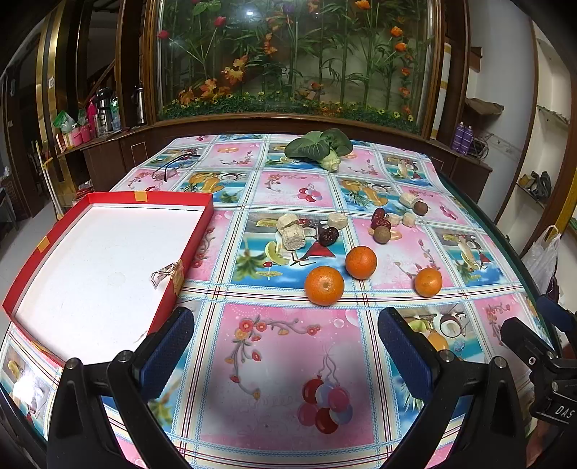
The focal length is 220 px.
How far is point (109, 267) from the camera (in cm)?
19.6
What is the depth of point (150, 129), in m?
1.082
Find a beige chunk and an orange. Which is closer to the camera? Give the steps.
Beige chunk: pixel (293, 235), depth ≈ 23.6 cm
Orange: pixel (323, 282), depth ≈ 18.1 cm
Compare the depths: 18.1 < 23.6
Answer: orange
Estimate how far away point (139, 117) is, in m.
1.103
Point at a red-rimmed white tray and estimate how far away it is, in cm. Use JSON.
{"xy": [109, 305], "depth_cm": 16.1}
